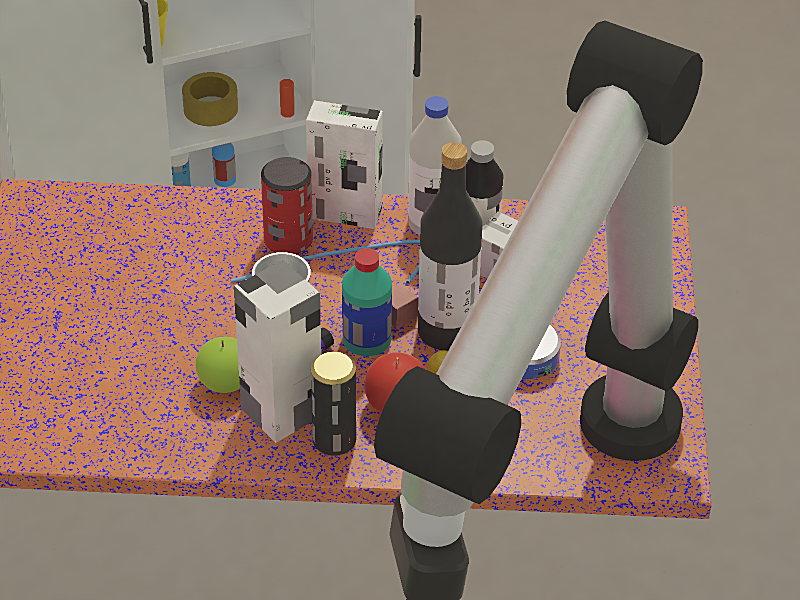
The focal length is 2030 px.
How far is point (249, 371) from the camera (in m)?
2.429
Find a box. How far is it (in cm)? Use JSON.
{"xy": [345, 163], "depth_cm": 267.1}
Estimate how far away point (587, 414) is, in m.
2.457
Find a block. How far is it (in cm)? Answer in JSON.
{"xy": [403, 305], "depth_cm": 258.7}
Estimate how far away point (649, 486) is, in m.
2.422
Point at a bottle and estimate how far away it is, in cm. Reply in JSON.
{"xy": [448, 254], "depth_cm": 246.3}
